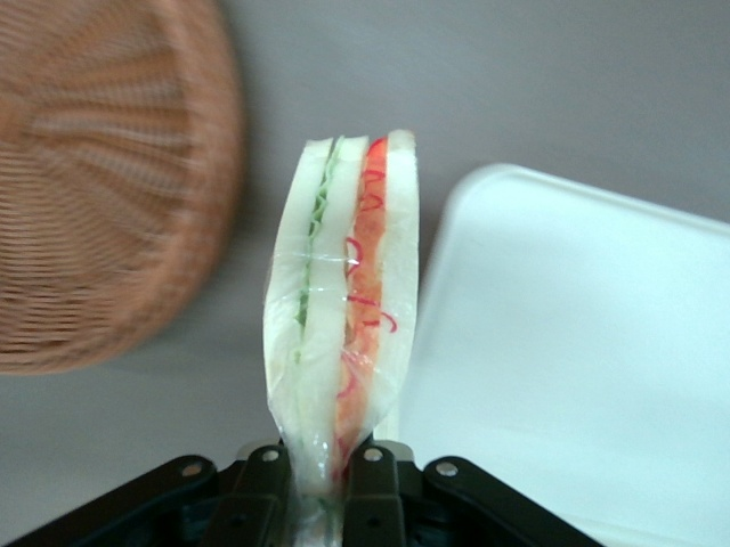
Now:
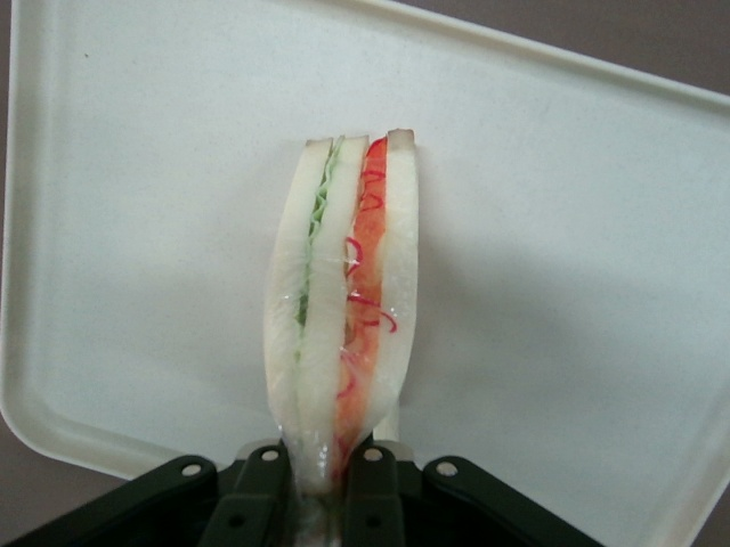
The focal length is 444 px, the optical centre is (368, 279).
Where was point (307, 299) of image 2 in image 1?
moved
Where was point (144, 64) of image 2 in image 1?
[518, 246]
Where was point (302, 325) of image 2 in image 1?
moved
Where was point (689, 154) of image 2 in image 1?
out of view
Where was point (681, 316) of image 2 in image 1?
out of view
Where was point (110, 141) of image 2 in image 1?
[481, 295]
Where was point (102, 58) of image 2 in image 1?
[488, 242]
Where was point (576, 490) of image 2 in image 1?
out of view
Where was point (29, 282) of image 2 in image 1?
hidden
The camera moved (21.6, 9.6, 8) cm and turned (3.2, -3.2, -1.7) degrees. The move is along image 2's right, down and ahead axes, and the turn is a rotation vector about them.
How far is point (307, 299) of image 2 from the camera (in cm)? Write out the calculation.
In image 1: it moved, so can't triangulate
Depth by eye ≈ 13.2 cm
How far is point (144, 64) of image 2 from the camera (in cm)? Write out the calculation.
In image 1: (518, 246)
Lens distortion: small
Without the rotation = (518, 246) rotated by (-3.2, 3.2, 1.7) degrees = (546, 275)
Parallax in x = 546 - 144 = 402 px
Pixels from centre = 546 - 368 = 178 px
Depth = (focal length · move right - pixels from centre · move ahead) / parallax = (444 · 21.6 - 178 · 8) / 402 = (9590.4 - 1424) / 402 = 8166.4 / 402 = 20.3 cm
